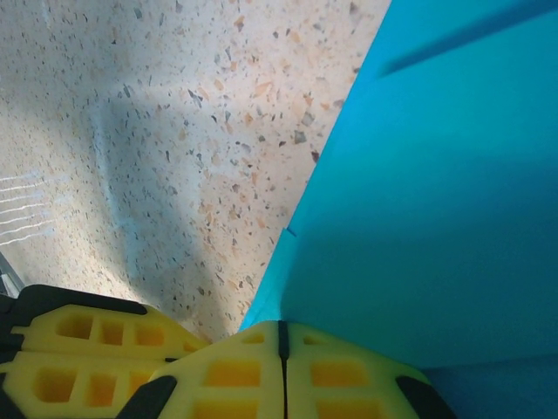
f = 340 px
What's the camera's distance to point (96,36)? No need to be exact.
12 cm, roughly.
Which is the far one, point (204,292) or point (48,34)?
That's point (48,34).
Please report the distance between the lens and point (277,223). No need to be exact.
Its depth is about 9 cm.
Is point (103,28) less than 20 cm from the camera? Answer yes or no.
Yes.
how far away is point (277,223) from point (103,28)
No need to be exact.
It comes to 10 cm.
